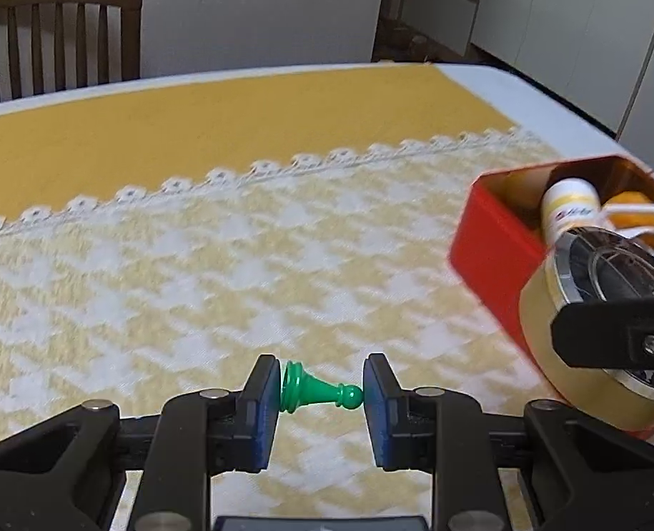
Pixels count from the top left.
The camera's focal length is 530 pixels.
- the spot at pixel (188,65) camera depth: 1.175 meters
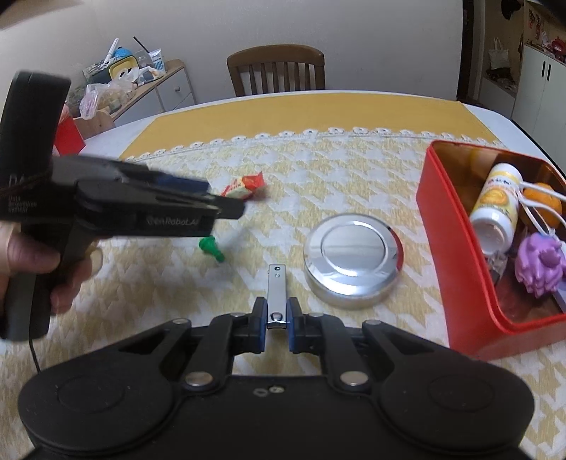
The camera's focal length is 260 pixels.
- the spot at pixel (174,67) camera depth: 0.906 meters
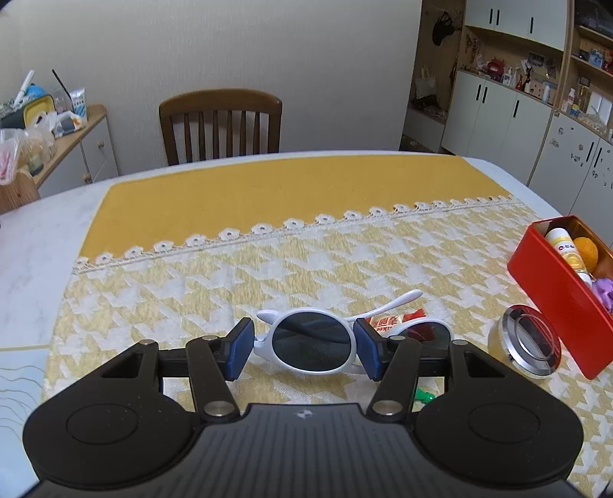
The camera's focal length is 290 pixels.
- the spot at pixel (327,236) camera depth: 0.295 meters
